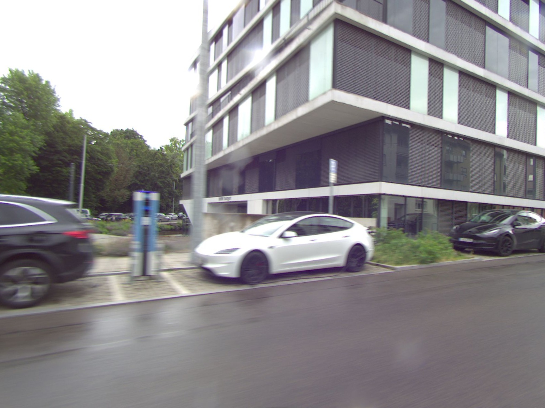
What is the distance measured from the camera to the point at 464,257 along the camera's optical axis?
33.6 ft

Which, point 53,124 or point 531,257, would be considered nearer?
point 531,257

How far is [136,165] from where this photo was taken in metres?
62.1

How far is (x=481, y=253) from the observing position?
11.3 metres

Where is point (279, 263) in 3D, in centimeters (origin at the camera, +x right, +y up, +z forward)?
(15, -123, 725)

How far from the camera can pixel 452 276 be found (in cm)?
739

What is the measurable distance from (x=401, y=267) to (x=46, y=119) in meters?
48.2

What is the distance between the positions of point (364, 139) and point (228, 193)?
17.3 meters

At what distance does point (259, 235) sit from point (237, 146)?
62.9ft

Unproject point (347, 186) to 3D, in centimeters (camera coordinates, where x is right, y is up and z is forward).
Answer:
(390, 87, 1728)

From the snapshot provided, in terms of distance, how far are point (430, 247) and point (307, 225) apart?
175 inches

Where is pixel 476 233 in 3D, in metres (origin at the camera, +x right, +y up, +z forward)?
(7.26, -0.99, 11.76)

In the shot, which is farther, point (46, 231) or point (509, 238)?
point (509, 238)

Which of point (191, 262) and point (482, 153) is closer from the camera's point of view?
point (191, 262)

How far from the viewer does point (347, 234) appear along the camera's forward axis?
8204mm

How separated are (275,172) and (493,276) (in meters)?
18.3

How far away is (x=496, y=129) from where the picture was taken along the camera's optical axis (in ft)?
69.7

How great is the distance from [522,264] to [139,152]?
7245cm

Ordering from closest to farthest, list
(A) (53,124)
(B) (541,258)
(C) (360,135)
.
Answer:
(B) (541,258) → (C) (360,135) → (A) (53,124)

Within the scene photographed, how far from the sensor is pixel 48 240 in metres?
5.22

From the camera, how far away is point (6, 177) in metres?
42.3

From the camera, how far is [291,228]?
289 inches

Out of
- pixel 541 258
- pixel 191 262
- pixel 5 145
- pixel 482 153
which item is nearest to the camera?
pixel 191 262
